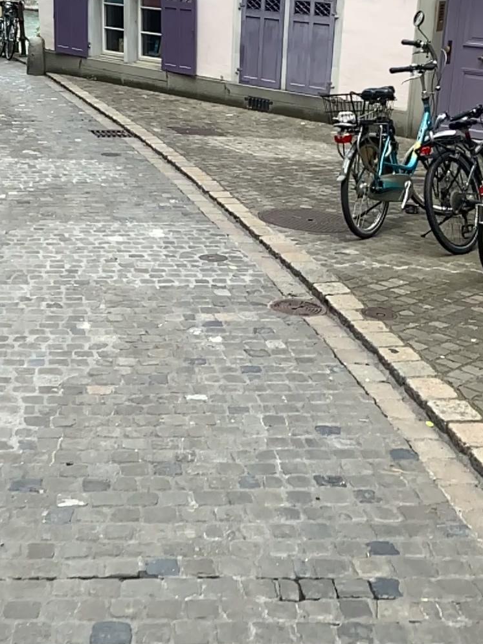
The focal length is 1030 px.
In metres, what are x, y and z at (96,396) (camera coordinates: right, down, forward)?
(-0.57, 0.29, 4.03)

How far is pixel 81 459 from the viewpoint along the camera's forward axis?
3.50 metres

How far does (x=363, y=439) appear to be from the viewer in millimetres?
3822

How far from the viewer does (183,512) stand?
319 centimetres

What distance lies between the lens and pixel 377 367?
4538 millimetres

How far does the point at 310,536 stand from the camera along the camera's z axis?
3.10 meters

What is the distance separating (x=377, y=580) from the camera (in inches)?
113

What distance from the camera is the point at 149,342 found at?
468 centimetres

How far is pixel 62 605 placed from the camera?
2.65 m

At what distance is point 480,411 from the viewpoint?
4.06 m
